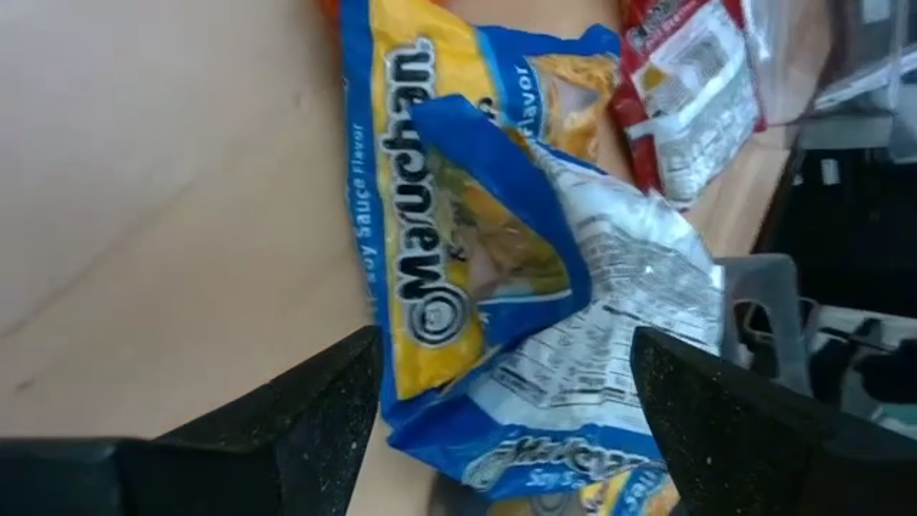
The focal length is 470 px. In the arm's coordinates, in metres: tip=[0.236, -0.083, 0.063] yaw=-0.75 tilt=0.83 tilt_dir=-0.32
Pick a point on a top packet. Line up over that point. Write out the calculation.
Top packet: at (487, 273)
Going straight down, the gripper lands at: (348, 313)
Offset right in the picture ≈ 0.032 m
Offset up in the picture ≈ 0.014 m
Picture right, in the arm's axes = (cos(yaw), sin(yaw)) = (cos(-0.75), sin(-0.75)) = (0.732, -0.682)
Picture up, in the arm's axes = (-sin(yaw), cos(yaw)) = (0.682, 0.732)
Move = offset right * picture right + offset up * picture up = 0.032 * (0.732, -0.682) + 0.014 * (0.682, 0.732) = (0.033, -0.012) m
Target = tip + move = (0.236, -0.083) + (0.033, -0.012) = (0.269, -0.095) m
Distance to move = sqrt(0.033^2 + (-0.012)^2) = 0.035 m
Lined up to begin with (within 0.02 m)? 0.035 >= 0.02, so no
